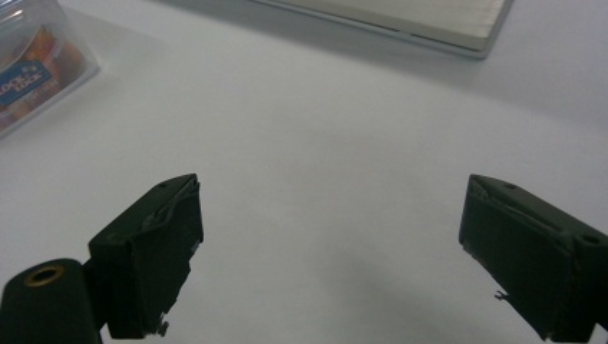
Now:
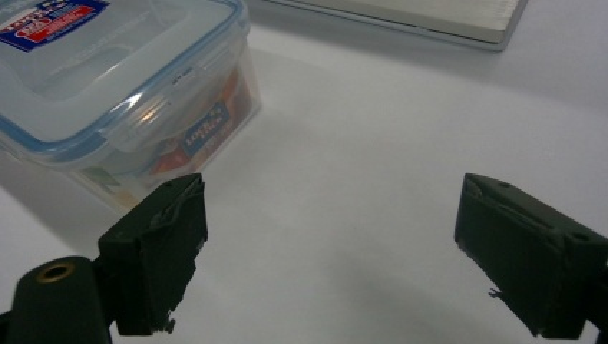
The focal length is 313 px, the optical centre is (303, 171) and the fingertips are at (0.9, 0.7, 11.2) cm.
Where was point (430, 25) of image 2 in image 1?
[413, 30]
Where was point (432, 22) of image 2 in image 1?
[415, 27]
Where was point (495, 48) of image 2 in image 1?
[477, 55]
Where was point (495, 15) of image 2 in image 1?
[478, 21]
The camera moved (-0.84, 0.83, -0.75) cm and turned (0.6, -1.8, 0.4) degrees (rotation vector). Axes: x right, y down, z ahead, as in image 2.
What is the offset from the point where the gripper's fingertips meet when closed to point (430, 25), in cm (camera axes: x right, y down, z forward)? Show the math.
Same point in image 1: (413, 30)
Lens distortion: small
Without the rotation = (413, 30) rotated by (-0.6, 1.8, -0.4) degrees = (423, 32)
Parallax in x = 423 - 430 = -7 px, too small to triangulate
Depth ≈ 23.1 cm
Right of the camera ≈ 9.5 cm
Down from the camera ≈ -10.9 cm
From the fingertips = (right, down, depth) - fingertips = (9.5, -10.9, 23.1) - (0.9, 0.7, 11.2) = (8.6, -11.6, 11.9) cm
Between the fingers? no
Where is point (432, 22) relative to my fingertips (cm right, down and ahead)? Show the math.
Same point in image 1: (415, 27)
Lens distortion: small
Without the rotation = (415, 27) rotated by (-0.6, 1.8, -0.4) degrees = (425, 28)
Parallax in x = 425 - 432 = -7 px, too small to triangulate
Depth ≈ 23.0 cm
Right of the camera ≈ 9.6 cm
Down from the camera ≈ -11.1 cm
From the fingertips = (right, down, depth) - fingertips = (9.6, -11.1, 23.0) - (0.9, 0.7, 11.2) = (8.7, -11.8, 11.8) cm
Between the fingers? no
